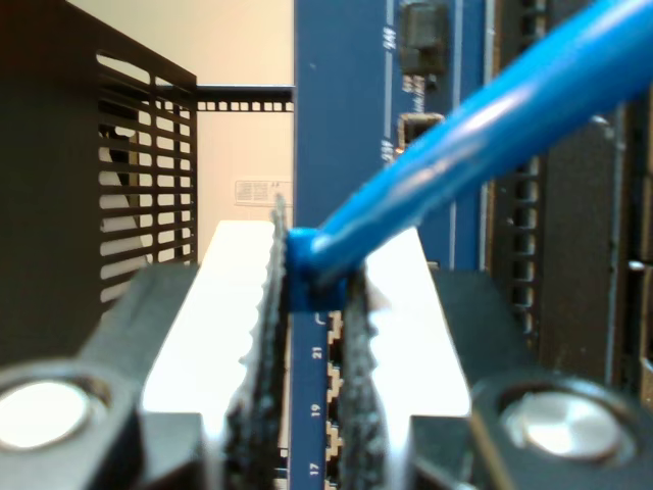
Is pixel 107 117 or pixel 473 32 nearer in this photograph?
pixel 473 32

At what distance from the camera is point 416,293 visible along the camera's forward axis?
0.088 m

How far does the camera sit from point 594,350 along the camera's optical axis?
134 millimetres

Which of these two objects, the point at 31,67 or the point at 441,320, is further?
the point at 31,67

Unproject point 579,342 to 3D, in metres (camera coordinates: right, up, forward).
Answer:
(0.053, -0.021, 0.134)

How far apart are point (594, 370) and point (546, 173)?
0.043 m

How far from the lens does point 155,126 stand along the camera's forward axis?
1.479ft

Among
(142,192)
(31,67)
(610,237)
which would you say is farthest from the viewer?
(142,192)

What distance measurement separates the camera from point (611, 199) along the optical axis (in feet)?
0.427

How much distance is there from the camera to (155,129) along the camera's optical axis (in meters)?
0.449

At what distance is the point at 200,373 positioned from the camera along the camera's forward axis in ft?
0.234

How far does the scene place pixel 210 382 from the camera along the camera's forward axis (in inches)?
2.76

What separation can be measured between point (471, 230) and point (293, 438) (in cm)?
7.0

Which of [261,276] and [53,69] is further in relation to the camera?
[53,69]

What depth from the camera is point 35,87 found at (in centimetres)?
30.7

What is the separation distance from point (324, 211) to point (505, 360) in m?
0.077

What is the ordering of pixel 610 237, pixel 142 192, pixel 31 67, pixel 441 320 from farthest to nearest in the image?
pixel 142 192 > pixel 31 67 > pixel 610 237 > pixel 441 320

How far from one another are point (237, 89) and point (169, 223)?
1.077ft

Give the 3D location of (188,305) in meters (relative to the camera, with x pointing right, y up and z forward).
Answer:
(-0.020, -0.009, 0.084)

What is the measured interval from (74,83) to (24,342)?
140 millimetres

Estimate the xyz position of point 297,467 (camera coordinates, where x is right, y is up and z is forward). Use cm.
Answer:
(-0.9, -5.7, 16.0)

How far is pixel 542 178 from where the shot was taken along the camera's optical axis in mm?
132

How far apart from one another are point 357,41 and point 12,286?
0.236 meters
